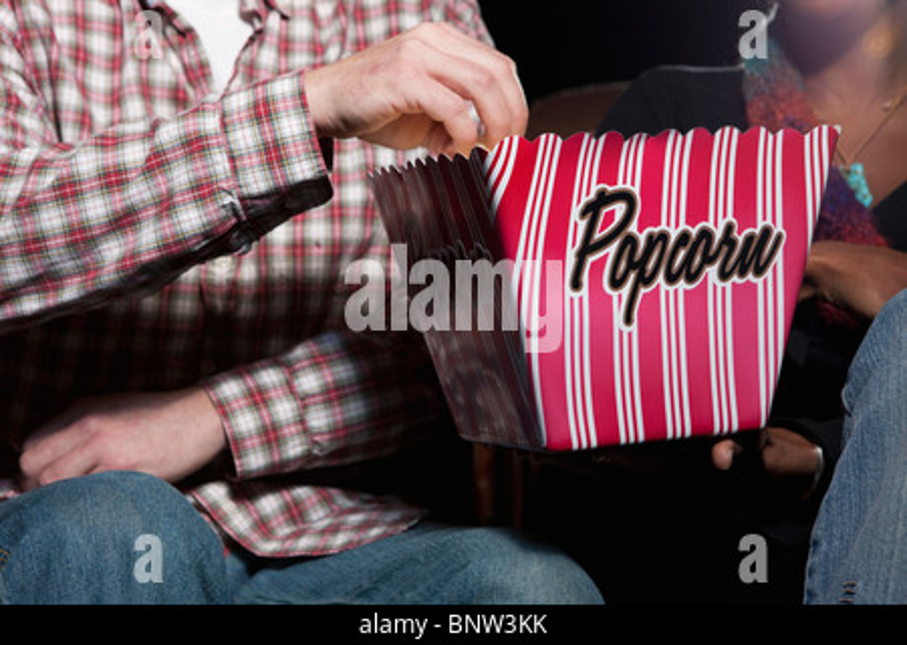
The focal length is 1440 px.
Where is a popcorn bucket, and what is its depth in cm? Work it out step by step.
Location: (609, 281)
Edges: (408, 301), (807, 252)
Apparent size = √((807 − 408)² + (301 − 252)²) = 402 px
Actual size ≈ 24.4 cm
Distance from the camera = focal length × actual size ÷ apparent size = 1440 × 24.4 ÷ 402 = 87.4 cm
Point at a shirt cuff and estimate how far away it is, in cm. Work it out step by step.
Location: (275, 150)
Edges: (263, 81), (285, 218)
Apparent size = √((285 − 263)² + (218 − 81)²) = 139 px
Actual size ≈ 9.2 cm
Distance from the camera = focal length × actual size ÷ apparent size = 1440 × 9.2 ÷ 139 = 95.3 cm
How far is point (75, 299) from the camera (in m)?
0.99
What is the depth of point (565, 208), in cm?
84.6
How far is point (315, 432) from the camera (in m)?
1.13
